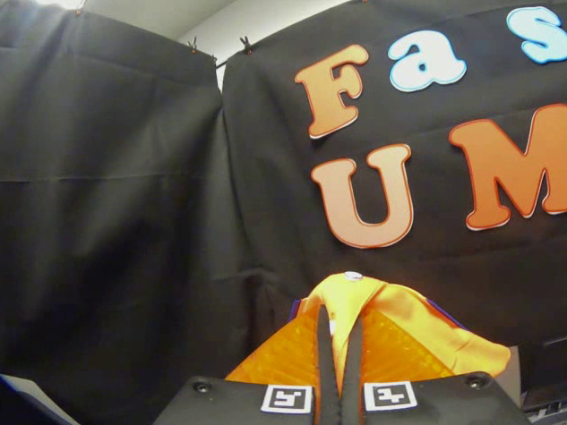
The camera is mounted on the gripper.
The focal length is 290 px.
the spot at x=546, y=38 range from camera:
40.1 cm
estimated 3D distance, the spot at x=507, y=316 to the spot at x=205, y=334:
92.6 cm
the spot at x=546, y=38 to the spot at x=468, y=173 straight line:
58.3 cm
